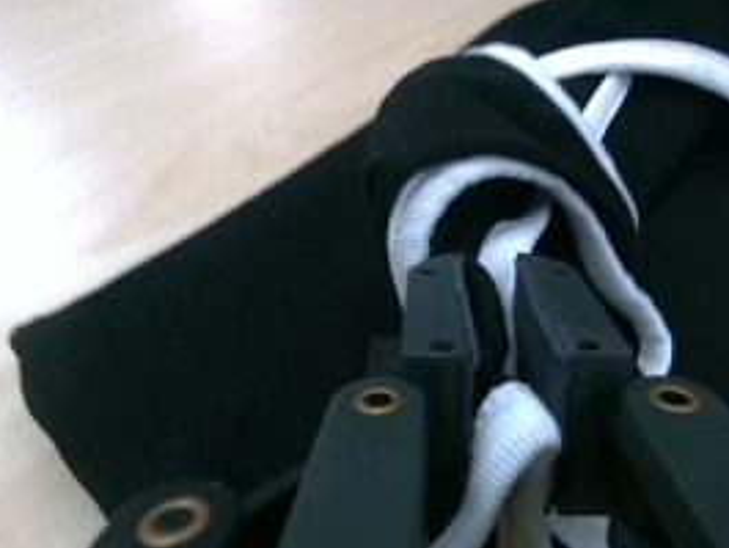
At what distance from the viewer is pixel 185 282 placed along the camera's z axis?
0.18 metres

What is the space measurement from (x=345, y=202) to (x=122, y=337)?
7.8 centimetres

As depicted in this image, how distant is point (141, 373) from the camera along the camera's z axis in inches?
6.11

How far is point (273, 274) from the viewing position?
0.598ft

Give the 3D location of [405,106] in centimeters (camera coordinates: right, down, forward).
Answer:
(1.1, -4.2, 14.8)

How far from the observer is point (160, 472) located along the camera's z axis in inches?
5.00

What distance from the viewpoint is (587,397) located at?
0.07 metres

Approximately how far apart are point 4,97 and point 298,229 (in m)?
0.15

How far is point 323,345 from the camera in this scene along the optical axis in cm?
16.4

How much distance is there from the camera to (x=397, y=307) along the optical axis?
17.2 cm

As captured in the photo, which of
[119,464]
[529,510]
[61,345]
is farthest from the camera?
[61,345]

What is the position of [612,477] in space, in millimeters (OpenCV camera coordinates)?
(31, 25, 71)

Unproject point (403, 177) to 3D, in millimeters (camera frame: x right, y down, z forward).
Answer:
(9, -21, 127)

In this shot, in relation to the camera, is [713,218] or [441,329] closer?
[441,329]

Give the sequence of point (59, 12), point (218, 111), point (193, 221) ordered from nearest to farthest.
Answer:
1. point (193, 221)
2. point (218, 111)
3. point (59, 12)

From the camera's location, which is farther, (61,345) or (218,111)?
(218,111)

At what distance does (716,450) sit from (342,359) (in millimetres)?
111

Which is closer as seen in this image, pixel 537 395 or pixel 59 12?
pixel 537 395

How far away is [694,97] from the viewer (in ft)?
0.58

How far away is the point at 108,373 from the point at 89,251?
0.06 metres

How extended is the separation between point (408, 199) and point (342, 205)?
0.08m

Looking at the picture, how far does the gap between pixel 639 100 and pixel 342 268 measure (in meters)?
0.11

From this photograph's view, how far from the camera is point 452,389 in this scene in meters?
0.08
